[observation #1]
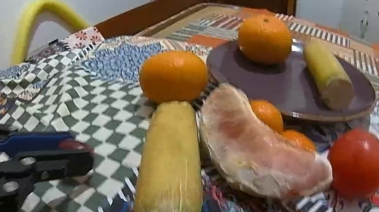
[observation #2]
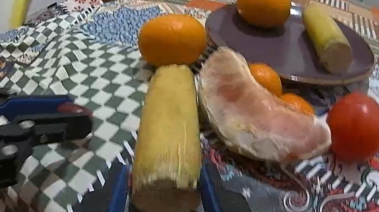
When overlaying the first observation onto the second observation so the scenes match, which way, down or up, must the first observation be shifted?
Up
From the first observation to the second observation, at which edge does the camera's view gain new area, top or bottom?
Bottom
